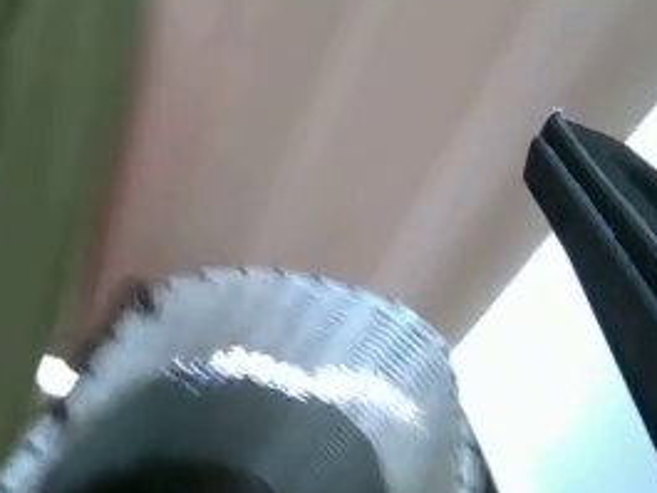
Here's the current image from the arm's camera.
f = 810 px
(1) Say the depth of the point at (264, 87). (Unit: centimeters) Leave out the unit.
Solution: 88
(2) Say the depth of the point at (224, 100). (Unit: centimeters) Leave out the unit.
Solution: 88
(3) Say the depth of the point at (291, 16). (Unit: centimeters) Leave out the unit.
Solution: 82
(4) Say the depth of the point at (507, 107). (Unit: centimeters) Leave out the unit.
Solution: 92
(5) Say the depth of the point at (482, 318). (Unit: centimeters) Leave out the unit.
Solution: 119
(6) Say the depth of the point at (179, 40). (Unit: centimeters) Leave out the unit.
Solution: 81
